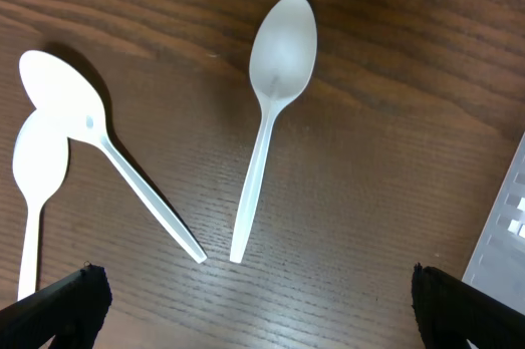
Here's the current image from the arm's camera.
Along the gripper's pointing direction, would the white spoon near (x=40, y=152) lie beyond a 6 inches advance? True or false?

false

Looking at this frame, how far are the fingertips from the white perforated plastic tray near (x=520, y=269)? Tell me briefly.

6.5 inches in a straight line.

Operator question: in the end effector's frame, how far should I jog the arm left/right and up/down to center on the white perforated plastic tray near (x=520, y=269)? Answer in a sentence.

Move 5.7 inches to the right and 2.1 inches down.

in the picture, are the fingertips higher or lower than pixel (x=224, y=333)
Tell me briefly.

In the picture, the fingertips appear higher than pixel (x=224, y=333).

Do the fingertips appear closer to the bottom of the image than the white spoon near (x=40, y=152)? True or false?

True.

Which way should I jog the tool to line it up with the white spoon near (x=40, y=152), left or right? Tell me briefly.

Looks like left.

